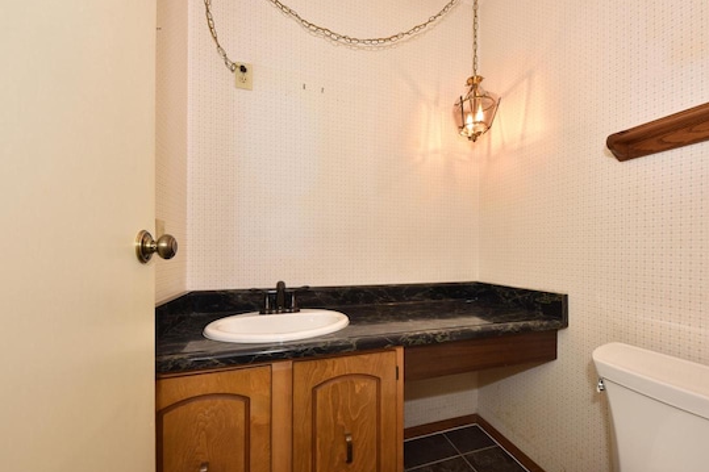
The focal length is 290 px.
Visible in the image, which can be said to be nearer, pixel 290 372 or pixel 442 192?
pixel 290 372

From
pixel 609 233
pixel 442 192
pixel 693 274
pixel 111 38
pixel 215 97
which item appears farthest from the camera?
pixel 442 192

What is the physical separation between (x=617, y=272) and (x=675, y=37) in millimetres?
775

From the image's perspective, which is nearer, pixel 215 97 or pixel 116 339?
pixel 116 339

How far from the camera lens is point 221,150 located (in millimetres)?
1422

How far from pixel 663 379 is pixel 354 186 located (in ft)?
4.42

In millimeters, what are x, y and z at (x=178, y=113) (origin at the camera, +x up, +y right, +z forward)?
(492, -703, 1264)

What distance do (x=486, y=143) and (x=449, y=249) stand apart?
0.67m

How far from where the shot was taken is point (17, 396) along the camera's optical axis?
38 cm

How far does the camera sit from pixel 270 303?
1.39 m

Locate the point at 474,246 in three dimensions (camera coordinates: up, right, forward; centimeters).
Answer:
(-7, 75, 174)

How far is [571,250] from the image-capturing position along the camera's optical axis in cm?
116

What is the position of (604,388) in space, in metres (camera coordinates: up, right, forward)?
(-0.48, 0.79, 0.83)

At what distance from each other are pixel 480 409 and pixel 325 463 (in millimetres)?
1207

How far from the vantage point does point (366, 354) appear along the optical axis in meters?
0.99

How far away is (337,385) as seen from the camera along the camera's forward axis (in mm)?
962

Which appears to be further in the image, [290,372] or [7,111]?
[290,372]

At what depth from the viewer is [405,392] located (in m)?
1.62

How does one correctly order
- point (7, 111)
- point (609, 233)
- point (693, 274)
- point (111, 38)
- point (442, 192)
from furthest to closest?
point (442, 192) > point (609, 233) > point (693, 274) > point (111, 38) > point (7, 111)

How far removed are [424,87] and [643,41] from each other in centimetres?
96

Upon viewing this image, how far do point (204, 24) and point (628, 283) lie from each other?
6.74ft

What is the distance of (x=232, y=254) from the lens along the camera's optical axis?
1418 mm

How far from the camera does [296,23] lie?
59.9 inches
